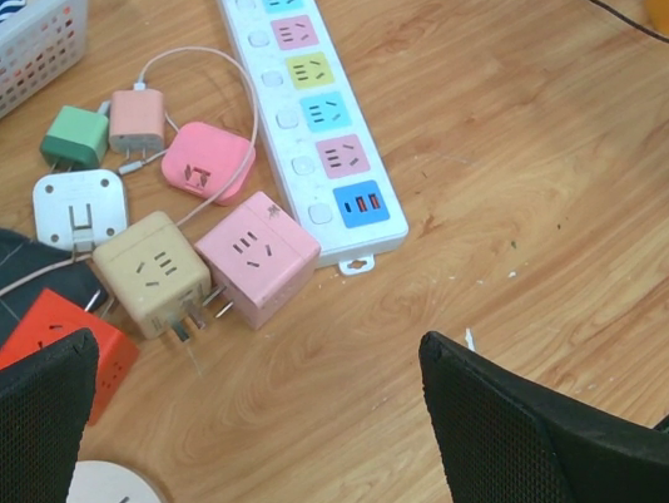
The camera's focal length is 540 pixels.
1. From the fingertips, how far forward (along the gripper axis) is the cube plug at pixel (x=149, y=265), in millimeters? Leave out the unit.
136
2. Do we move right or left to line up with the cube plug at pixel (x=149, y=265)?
left
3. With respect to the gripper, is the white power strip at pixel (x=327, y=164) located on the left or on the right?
right
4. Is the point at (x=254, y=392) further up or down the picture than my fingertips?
Down.
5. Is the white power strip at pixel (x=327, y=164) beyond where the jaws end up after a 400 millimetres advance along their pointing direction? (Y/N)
N.
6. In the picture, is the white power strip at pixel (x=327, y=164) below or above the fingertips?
Above.
